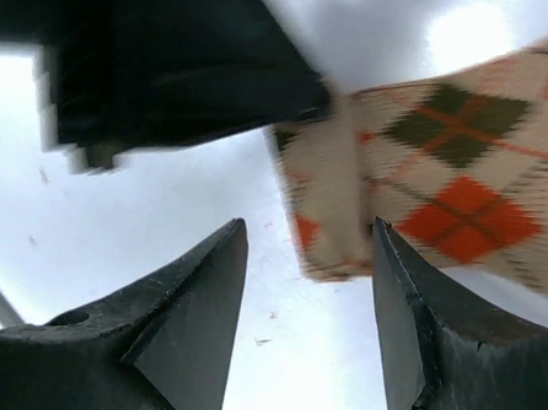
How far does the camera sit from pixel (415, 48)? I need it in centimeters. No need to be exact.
19 cm
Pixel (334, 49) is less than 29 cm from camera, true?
Yes
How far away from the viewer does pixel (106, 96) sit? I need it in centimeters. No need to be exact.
12 cm
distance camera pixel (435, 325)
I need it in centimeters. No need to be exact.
7 cm
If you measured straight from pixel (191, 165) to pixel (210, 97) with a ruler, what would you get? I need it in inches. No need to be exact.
4 in
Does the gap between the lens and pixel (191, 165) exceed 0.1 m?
Yes
